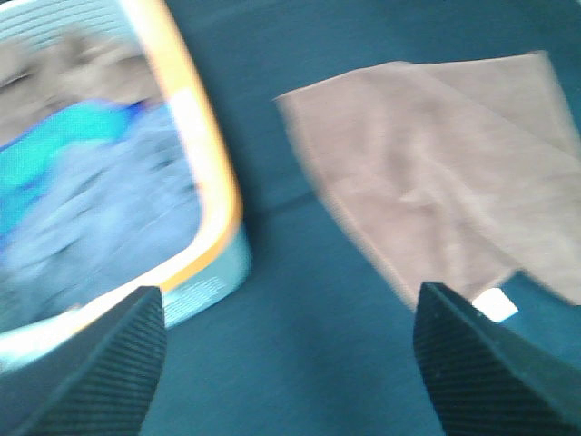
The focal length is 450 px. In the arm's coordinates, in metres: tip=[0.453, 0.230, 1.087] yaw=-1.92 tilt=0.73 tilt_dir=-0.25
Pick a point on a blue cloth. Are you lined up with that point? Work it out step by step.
Blue cloth: at (118, 211)
Spot straight below the gripper: (309, 357)
Offset right in the image ≈ -0.181 m
Offset up in the image ≈ 0.130 m
Image right, in the arm's axes = (cos(yaw), sin(yaw)) = (cos(-1.92), sin(-1.92)) = (-0.342, -0.940)
Image up, in the arm's axes = (-sin(yaw), cos(yaw)) = (0.940, -0.342)
Move = offset right × image right + offset up × image up = -0.181 × (-0.342, -0.940) + 0.130 × (0.940, -0.342) = (0.184, 0.126) m
New position = tip + move = (0.453, 0.230) + (0.184, 0.126) = (0.637, 0.356) m
Length of the move = √(0.184² + 0.126²) = 0.223 m
Lined up (within 0.02 m)? 0.223 ≥ 0.02, so no
